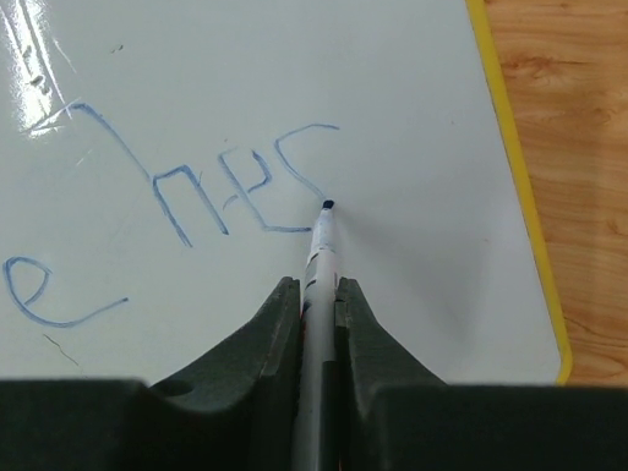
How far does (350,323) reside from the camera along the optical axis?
0.11 meters

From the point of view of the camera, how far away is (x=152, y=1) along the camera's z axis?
0.519 ft

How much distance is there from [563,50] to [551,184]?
0.10 meters

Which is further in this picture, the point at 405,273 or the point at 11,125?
the point at 405,273

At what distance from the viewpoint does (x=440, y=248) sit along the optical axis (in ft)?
0.66

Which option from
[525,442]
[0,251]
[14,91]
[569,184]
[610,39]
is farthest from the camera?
[610,39]

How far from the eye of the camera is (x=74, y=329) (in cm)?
20.8

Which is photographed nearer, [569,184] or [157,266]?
[157,266]

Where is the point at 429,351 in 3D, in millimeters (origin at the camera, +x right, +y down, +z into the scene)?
(50, 50, 227)

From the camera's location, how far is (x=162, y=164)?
7.07 inches

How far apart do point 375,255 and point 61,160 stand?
0.11 meters

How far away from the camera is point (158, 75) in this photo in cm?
16.7

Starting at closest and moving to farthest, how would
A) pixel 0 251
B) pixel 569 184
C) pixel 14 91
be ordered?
pixel 14 91 < pixel 0 251 < pixel 569 184

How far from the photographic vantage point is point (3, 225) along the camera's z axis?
0.19 m

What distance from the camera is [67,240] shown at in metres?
0.19

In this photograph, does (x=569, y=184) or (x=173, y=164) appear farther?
(x=569, y=184)

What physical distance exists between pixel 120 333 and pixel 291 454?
0.436 feet

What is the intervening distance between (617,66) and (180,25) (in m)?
0.30

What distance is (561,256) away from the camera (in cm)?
30.0

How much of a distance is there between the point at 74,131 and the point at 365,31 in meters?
0.10

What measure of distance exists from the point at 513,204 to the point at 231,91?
11.1 cm

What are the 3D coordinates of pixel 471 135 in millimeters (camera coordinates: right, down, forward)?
(56, -35, 181)

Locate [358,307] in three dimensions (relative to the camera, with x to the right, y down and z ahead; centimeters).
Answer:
(1.0, 1.6, 11.7)
